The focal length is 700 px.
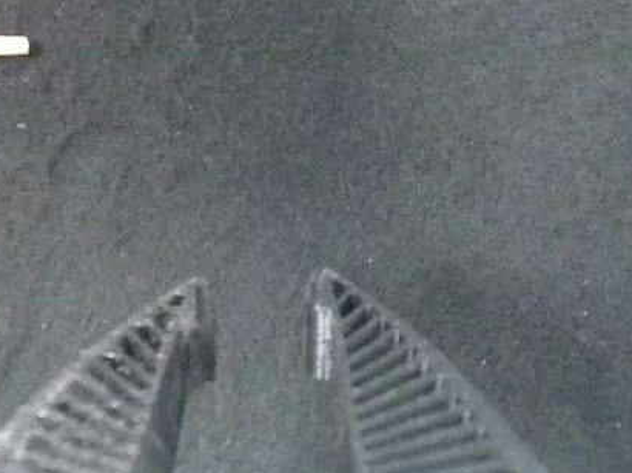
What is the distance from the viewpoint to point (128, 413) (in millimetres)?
97

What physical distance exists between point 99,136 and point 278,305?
0.064 m

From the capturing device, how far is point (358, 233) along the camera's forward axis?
178mm

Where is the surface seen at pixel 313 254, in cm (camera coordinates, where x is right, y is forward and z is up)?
(-0.1, 17.7, -0.5)

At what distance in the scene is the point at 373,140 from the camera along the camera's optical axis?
0.183 m

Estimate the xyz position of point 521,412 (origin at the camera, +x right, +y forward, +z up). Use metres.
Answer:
(0.049, 0.172, -0.042)

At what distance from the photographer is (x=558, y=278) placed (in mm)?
179

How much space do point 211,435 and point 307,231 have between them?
0.054 metres

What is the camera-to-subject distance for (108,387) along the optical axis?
101 mm

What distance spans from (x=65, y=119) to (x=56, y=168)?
0.54 inches

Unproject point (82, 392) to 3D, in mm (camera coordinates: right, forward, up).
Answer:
(-33, 98, -22)

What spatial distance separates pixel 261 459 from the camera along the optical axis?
0.167 m

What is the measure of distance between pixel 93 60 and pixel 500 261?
0.388ft

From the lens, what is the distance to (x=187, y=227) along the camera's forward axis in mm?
176

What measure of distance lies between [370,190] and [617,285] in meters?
0.064

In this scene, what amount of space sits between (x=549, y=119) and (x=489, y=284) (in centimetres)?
4.7

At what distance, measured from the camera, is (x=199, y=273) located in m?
0.174

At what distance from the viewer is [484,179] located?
183 mm
